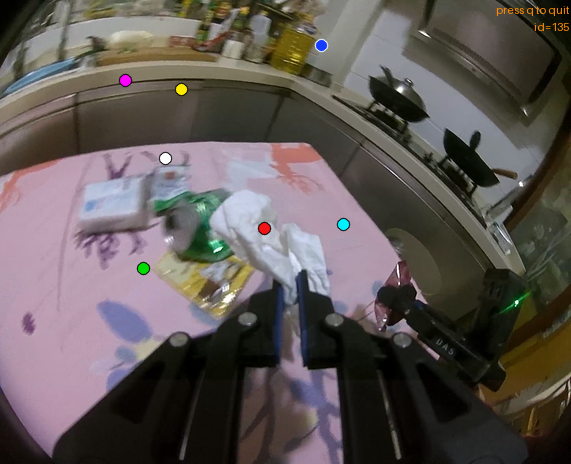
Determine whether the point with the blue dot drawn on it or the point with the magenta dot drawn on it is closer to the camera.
point with the magenta dot drawn on it

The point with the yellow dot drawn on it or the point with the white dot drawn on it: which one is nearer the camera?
point with the white dot drawn on it

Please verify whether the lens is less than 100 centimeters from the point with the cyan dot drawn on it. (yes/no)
Yes

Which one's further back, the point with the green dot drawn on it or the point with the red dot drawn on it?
point with the green dot drawn on it

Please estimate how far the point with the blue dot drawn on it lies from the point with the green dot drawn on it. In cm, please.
137.0

